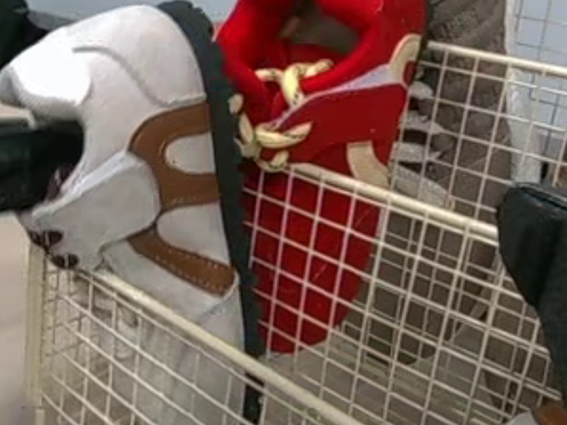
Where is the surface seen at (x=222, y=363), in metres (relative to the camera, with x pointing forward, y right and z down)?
(0.240, -0.020, 0.047)

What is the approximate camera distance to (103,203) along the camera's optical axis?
8.52 inches

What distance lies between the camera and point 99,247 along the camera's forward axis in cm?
22.8

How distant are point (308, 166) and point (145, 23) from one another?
0.241 feet

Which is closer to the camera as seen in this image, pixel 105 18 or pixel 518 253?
pixel 518 253

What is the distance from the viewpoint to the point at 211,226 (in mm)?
234

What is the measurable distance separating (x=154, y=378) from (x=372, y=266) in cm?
8.8

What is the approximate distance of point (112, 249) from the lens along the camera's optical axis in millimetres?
231

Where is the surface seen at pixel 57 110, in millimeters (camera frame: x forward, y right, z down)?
(206, -65, -29)

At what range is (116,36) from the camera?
212mm

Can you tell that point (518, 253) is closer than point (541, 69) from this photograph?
Yes

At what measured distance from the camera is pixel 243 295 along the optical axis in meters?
0.245

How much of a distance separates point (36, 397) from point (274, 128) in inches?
5.76

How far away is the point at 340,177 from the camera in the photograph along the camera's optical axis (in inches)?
9.71

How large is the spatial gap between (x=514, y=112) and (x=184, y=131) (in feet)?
0.458

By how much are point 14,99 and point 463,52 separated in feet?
0.550

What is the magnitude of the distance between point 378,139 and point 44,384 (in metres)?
0.158

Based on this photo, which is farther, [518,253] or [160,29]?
[160,29]

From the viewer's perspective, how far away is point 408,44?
0.810ft

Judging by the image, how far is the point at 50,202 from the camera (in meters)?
0.219

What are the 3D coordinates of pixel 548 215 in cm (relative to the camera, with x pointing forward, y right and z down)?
(9.5, 3.2, 0.0)
